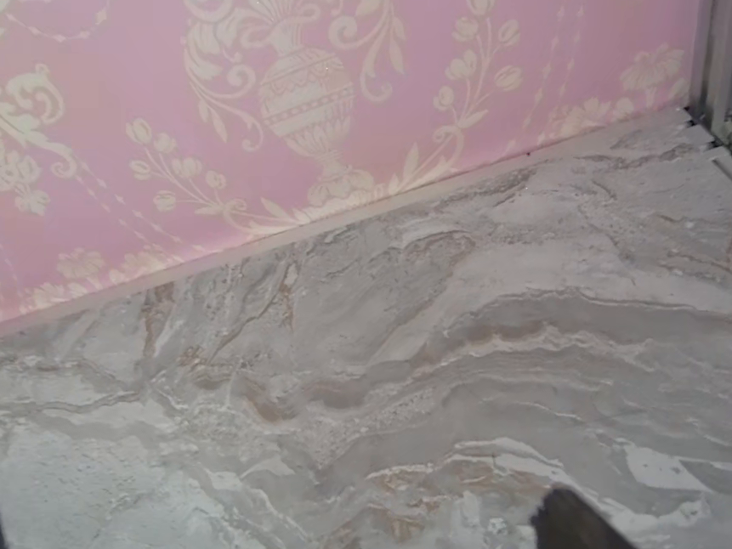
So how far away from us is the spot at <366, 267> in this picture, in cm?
49.0 cm
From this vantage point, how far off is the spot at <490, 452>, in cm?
37.6 cm
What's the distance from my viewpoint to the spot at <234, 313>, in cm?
49.4 cm
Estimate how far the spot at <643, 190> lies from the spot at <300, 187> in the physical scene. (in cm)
27.4 cm
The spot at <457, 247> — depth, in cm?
47.9 cm
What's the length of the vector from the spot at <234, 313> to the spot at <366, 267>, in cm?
12.1 cm
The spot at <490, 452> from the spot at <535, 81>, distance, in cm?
28.7 cm
